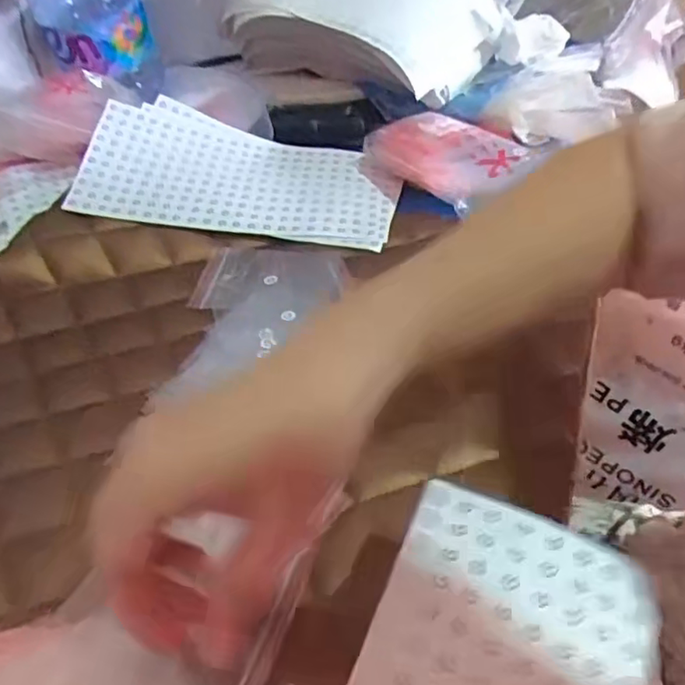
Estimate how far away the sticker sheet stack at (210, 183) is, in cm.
49.4
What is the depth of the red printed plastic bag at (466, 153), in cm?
48.6
